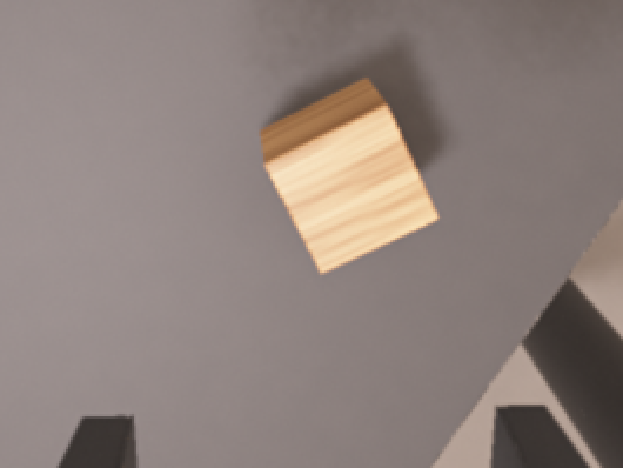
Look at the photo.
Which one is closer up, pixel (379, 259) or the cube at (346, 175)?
cube at (346, 175)
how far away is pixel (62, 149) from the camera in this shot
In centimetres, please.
32
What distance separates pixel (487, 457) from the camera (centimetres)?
130
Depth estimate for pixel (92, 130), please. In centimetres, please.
32
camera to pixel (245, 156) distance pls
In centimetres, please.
33
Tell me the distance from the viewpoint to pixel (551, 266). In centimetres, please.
35
